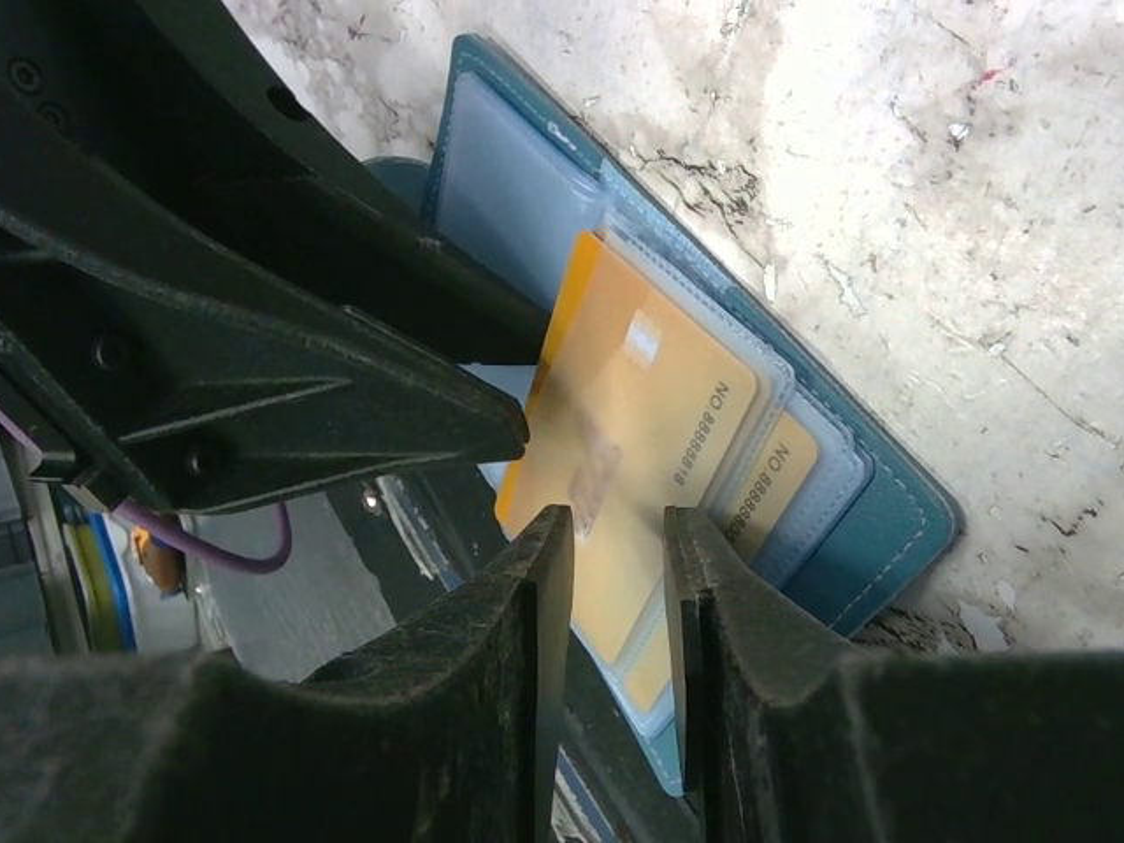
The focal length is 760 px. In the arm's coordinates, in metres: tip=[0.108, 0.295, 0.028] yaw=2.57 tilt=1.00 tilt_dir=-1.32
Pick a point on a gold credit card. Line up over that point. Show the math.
Gold credit card: at (643, 390)
Where the gripper would land: (661, 507)
Offset right in the picture ≈ -0.005 m
Offset up in the picture ≈ 0.023 m
Picture right, in the arm's axes = (cos(yaw), sin(yaw)) = (cos(2.57), sin(2.57)) = (-0.841, 0.541)
Picture up, in the arm's axes = (-sin(yaw), cos(yaw)) = (-0.541, -0.841)
Move = offset right · picture right + offset up · picture up = -0.005 · (-0.841, 0.541) + 0.023 · (-0.541, -0.841) = (-0.008, -0.022) m
New position = tip + move = (0.108, 0.295) + (-0.008, -0.022) = (0.100, 0.273) m
Distance to move = √((-0.008)² + (-0.022)²) = 0.023 m
Already lined up (within 0.02 m)? 0.023 ≥ 0.02, so no
